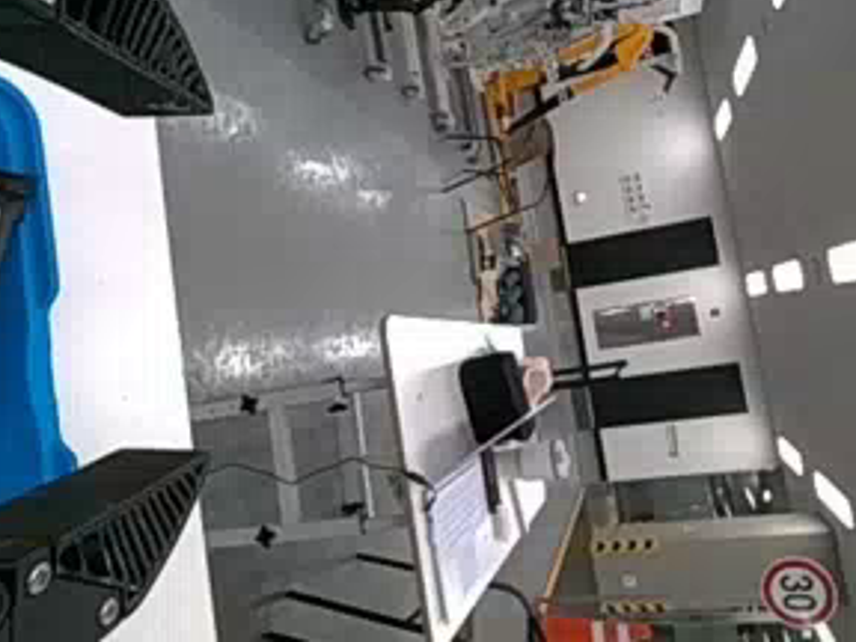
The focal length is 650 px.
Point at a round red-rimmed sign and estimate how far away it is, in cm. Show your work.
Pixel: (795, 589)
Edges: (762, 592), (836, 592)
Size in pixels = 836 - 762 = 74 px
Physical size ≈ 46.1 cm
Depth = focal length × physical size / size in pixels = 650 × 46.1 / 74 = 404.9 cm
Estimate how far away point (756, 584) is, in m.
6.931
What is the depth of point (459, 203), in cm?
472.6
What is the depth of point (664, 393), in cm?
936.4
